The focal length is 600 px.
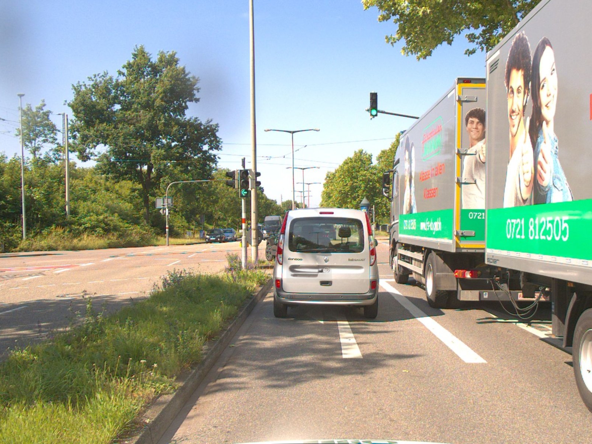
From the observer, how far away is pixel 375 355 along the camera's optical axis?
277 inches

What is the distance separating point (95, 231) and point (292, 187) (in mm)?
18910

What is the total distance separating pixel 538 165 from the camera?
6.03 metres

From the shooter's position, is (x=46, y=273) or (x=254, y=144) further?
(x=46, y=273)

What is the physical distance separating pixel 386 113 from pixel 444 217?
517 inches

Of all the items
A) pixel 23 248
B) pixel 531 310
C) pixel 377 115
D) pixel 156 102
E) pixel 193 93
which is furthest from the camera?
pixel 193 93

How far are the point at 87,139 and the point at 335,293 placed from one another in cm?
6497

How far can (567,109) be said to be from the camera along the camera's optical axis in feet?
17.6

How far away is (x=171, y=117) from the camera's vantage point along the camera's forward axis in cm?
6985

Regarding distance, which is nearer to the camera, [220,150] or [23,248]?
[23,248]

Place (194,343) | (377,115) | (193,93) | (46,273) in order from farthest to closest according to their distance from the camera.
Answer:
(193,93)
(46,273)
(377,115)
(194,343)

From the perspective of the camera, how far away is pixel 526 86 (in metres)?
6.34

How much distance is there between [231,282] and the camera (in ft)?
42.1

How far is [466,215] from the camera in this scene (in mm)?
9241

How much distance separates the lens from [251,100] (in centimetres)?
2139

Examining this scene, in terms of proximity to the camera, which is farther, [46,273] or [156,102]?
[156,102]

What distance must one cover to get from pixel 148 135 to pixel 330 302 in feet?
209

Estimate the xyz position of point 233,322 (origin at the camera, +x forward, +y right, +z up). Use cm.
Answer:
(864, -89, -137)

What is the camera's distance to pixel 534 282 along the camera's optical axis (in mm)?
7546

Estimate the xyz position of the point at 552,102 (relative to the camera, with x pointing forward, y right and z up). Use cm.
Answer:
(566, 247, 110)

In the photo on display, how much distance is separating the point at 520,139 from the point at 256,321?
4924 mm

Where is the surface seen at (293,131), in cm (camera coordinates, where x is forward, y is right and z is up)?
(5741, -23, 832)

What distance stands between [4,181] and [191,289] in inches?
1463
